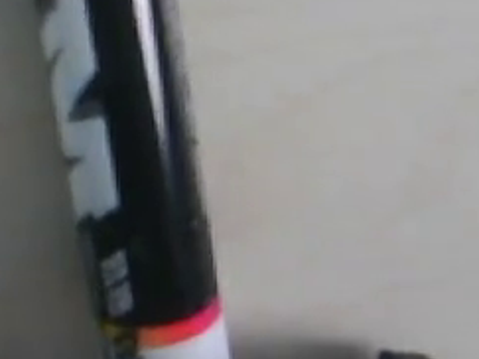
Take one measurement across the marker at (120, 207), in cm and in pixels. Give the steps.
Physical size: about 1.3 cm
Endpoints: (73, 216), (199, 192)
Size in pixels = sqrt((199 - 73)^2 + (216 - 192)^2) = 128 px
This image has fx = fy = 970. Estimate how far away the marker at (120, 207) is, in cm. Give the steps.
Distance = focal length * physical size / size in pixels = 970 * 1.3 / 128 = 9.9 cm
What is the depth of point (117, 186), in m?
0.10
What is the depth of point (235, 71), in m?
0.11
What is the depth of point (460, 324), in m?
0.12
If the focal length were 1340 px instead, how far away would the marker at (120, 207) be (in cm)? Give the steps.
Distance = focal length * physical size / size in pixels = 1340 * 1.3 / 128 = 13.6 cm
